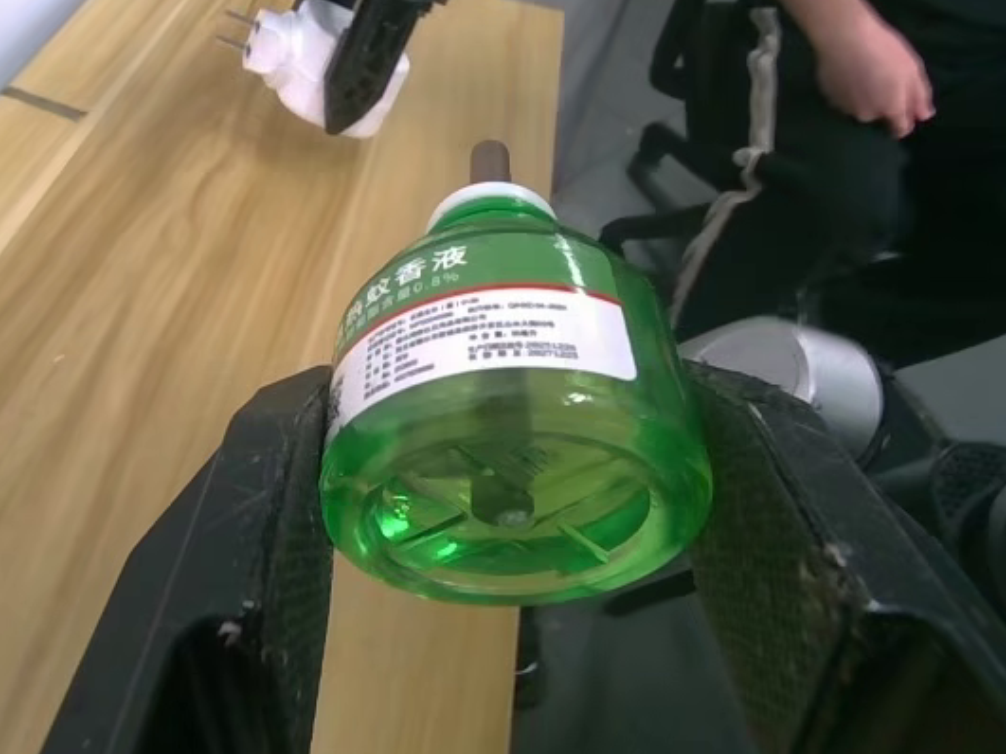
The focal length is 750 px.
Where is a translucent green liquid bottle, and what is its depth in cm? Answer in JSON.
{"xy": [501, 421], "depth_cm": 7.0}
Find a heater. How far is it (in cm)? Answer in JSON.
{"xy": [311, 61], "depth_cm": 33.0}
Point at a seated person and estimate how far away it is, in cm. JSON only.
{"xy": [842, 40], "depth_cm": 82.8}
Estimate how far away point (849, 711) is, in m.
0.061
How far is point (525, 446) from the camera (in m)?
0.072
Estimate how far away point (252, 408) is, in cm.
8.2
